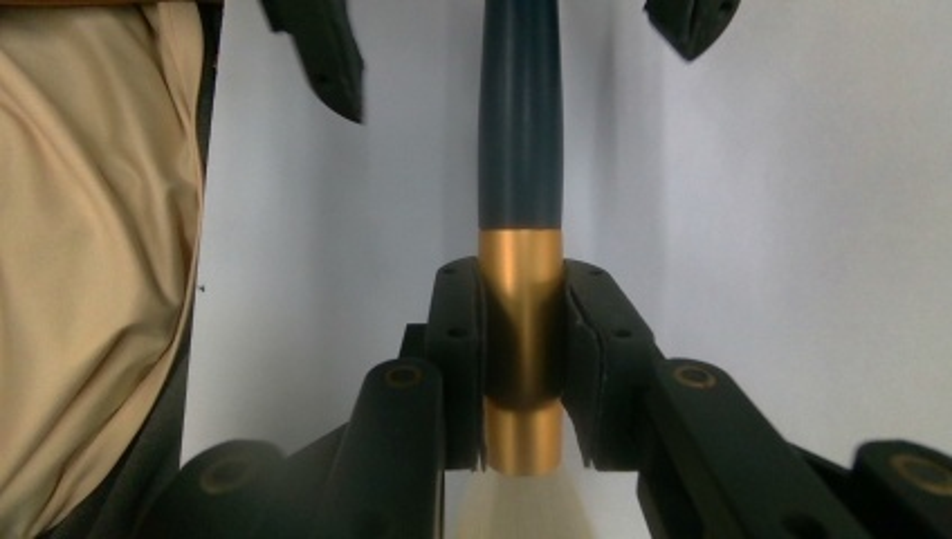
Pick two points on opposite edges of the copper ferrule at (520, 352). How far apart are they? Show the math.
Actual size ≈ 4.2 cm
Edges: (520, 230), (520, 474)
Apparent size = 474 - 230 = 244 px
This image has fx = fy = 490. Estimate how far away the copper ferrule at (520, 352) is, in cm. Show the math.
Depth = focal length · actual size / apparent size = 490 · 4.2 / 244 = 8.4 cm
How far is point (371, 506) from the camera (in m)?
0.045
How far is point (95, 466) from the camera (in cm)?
24.2
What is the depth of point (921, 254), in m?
0.139
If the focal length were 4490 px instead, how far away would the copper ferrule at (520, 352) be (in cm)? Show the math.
Depth = focal length · actual size / apparent size = 4490 · 4.2 / 244 = 77.3 cm
